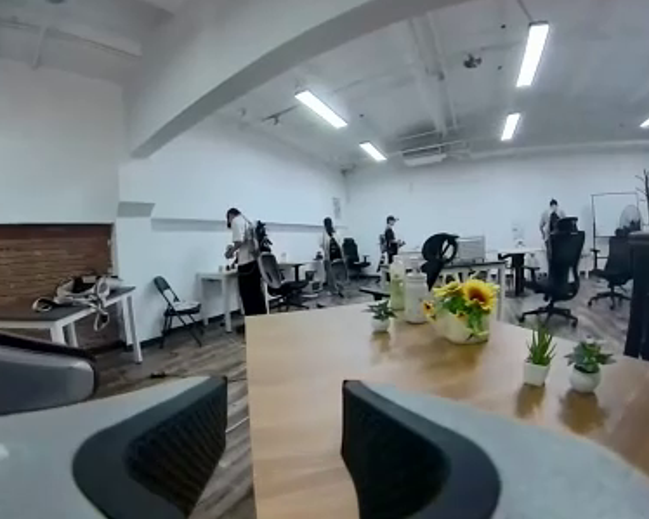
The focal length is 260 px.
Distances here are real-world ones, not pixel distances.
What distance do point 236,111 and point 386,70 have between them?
2300 mm

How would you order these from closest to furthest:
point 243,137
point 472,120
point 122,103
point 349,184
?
1. point 122,103
2. point 243,137
3. point 472,120
4. point 349,184

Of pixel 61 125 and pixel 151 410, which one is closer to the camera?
pixel 151 410

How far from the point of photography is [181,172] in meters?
3.011

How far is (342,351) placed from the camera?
68.9cm

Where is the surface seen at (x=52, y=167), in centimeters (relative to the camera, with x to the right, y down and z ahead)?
(-261.2, -90.9, 168.0)

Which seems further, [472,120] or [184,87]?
[472,120]

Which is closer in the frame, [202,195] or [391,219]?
[202,195]

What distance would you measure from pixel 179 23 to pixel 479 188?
579.9 centimetres

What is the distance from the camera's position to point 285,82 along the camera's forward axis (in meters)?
3.174

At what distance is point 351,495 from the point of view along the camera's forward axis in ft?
0.829

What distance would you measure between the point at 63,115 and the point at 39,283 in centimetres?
177.7

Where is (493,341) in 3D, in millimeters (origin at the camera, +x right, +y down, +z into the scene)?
(469, 222, 665)

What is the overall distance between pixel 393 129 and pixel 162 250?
5.092 meters

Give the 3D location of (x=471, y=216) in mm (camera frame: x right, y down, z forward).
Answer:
(3124, -896, 5315)

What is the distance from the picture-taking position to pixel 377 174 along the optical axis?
20.318 ft

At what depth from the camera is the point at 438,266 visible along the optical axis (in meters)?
1.364

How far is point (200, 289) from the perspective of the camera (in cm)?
336.3

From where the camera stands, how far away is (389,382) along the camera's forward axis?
516 millimetres

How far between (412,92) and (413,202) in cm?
246.0

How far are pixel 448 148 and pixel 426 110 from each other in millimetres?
1211

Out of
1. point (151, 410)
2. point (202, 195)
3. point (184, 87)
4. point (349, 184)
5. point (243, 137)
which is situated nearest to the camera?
point (151, 410)

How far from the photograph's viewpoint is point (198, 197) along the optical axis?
3.262 meters
